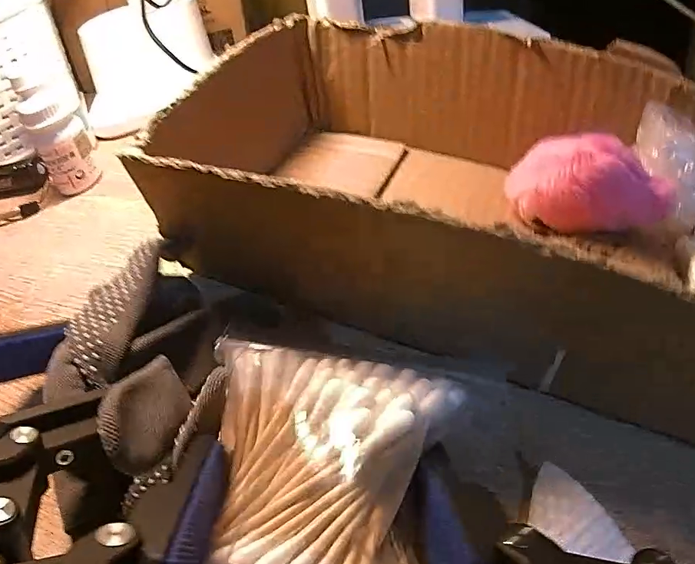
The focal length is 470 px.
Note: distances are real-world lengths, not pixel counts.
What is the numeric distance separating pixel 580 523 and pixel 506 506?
0.91 inches

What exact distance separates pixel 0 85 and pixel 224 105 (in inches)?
7.93

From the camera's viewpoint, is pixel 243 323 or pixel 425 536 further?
pixel 243 323

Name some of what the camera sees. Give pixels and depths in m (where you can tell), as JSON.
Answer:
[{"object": "gloves", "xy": [138, 356]}, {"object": "box", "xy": [475, 278], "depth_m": 0.107}]

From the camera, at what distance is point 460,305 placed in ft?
0.391

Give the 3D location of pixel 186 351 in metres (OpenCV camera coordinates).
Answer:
(-0.054, 0.023, 0.152)

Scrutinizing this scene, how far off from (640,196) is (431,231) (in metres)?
0.081

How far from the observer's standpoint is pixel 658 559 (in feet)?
0.209

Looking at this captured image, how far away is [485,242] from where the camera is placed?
0.095 metres

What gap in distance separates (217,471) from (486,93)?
7.25 inches

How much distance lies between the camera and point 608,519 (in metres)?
0.101

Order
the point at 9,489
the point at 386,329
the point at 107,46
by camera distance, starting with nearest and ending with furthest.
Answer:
the point at 9,489 < the point at 386,329 < the point at 107,46

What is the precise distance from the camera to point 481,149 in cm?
21.4

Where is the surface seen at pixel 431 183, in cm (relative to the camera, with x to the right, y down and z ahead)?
(3.8, -4.5, 21.1)

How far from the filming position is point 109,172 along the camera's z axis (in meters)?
0.260

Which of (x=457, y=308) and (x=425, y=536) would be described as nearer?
(x=425, y=536)

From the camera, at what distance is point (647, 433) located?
0.414 feet

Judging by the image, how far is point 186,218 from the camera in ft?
0.484
